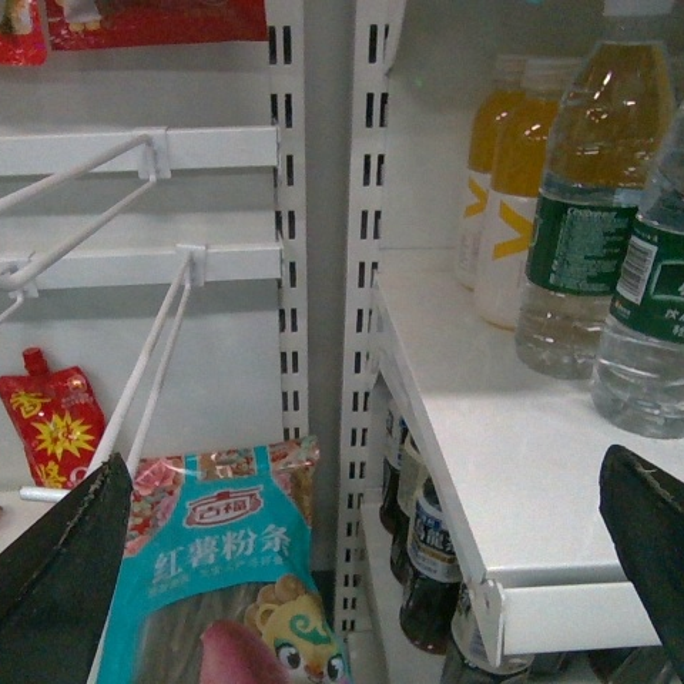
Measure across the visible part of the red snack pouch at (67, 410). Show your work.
Actual size ≈ 8.2 cm
Endpoints: (18, 431), (96, 399)
Size in pixels = sqrt((96 - 18)^2 + (431 - 399)^2) = 84 px
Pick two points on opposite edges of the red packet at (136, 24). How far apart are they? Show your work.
Actual size ≈ 14.7 cm
Endpoints: (49, 24), (265, 24)
Size in pixels = 265 - 49 = 216 px
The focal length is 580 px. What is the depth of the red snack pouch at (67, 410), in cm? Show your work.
Distance from the camera = focal length * actual size / size in pixels = 580 * 8.2 / 84 = 56.6 cm
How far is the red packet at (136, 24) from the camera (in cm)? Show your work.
Distance from the camera = focal length * actual size / size in pixels = 580 * 14.7 / 216 = 39.5 cm
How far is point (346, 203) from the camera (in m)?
0.521
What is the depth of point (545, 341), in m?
0.370
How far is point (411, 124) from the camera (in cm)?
47.5
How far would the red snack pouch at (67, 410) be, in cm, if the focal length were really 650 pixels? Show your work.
Distance from the camera = focal length * actual size / size in pixels = 650 * 8.2 / 84 = 63.5 cm
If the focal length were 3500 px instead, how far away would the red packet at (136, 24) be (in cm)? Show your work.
Distance from the camera = focal length * actual size / size in pixels = 3500 * 14.7 / 216 = 238.2 cm
